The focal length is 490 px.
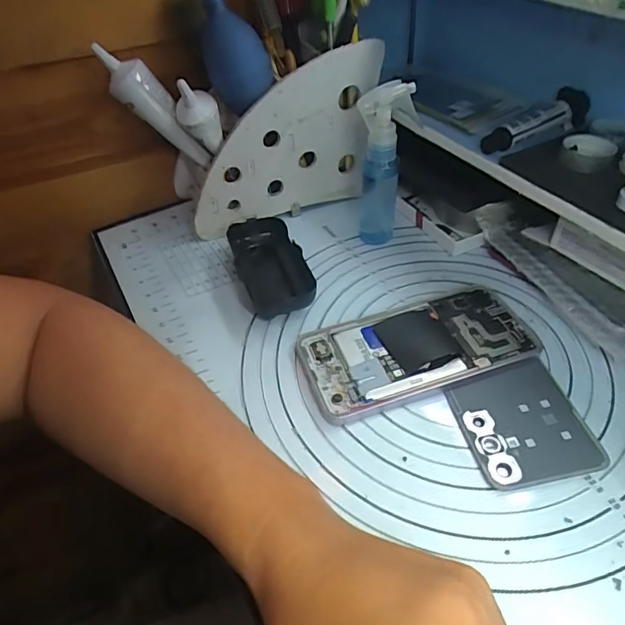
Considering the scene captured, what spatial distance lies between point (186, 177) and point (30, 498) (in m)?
0.50

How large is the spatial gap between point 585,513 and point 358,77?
13.67 inches

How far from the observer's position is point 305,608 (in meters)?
0.19

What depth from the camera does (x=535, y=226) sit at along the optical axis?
41.0cm

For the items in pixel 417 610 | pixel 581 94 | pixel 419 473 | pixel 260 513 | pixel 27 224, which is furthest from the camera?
pixel 27 224

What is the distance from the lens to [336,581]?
193mm

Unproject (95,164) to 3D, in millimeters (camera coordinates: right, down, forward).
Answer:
(-192, -131, 433)

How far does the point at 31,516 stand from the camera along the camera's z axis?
26.66 inches

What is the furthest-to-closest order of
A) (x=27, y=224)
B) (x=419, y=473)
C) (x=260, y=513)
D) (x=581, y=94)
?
(x=27, y=224) → (x=581, y=94) → (x=419, y=473) → (x=260, y=513)

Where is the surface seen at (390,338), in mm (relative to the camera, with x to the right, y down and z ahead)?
(55, 18, 352)

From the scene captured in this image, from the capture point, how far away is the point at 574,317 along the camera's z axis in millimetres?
349

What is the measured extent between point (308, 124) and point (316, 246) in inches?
4.05

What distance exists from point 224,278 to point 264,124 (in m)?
0.13

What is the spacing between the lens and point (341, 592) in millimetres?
188

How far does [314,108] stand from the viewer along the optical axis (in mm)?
404

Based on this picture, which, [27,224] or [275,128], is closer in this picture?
[275,128]

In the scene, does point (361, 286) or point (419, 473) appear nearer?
point (419, 473)

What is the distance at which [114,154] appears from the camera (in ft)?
1.42

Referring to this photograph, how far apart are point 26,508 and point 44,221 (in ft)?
1.43

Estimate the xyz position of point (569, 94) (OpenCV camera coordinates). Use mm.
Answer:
(204, -173, 390)

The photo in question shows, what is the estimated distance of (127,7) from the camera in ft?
1.23

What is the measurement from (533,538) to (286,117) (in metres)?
0.34

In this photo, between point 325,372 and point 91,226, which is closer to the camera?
point 325,372
